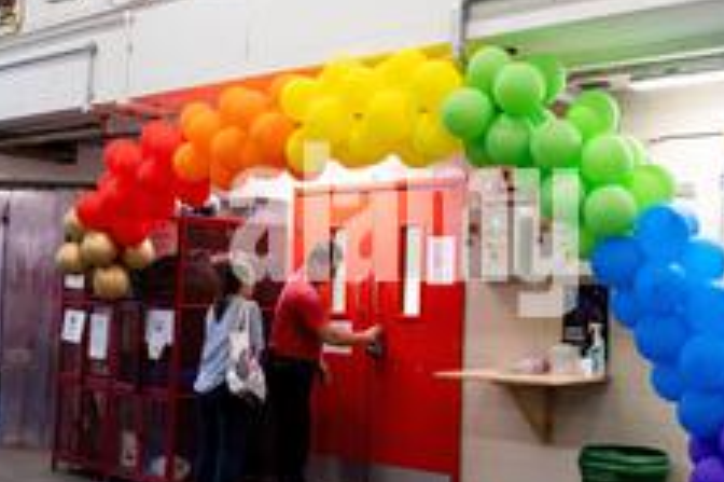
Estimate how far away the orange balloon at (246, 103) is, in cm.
574.2
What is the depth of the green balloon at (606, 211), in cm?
458.2
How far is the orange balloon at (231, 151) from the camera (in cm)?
569.9
